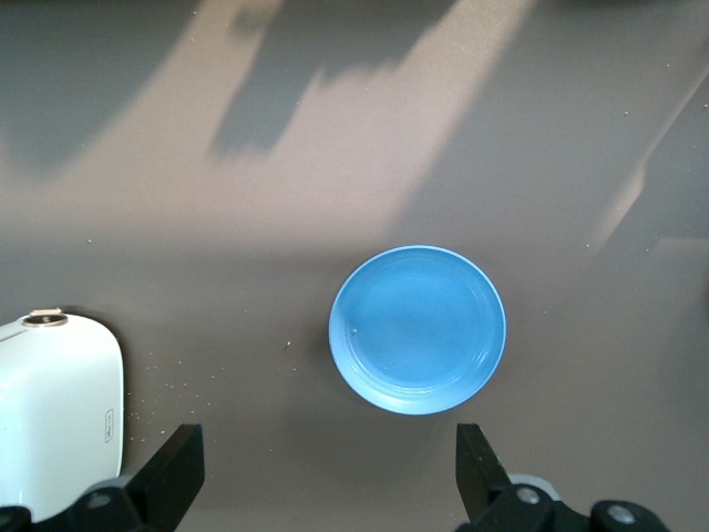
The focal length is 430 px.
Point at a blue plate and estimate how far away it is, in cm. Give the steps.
Position in the image: (417, 316)
Edges: (329, 330), (505, 330)
Size in the image = 505 - 329 = 176 px
Real size: about 19.8 cm
Distance = focal length * real size / size in the image = 430 * 19.8 / 176 = 48.4 cm
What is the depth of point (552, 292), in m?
0.500
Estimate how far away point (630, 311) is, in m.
0.504
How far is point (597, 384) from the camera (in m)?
0.519
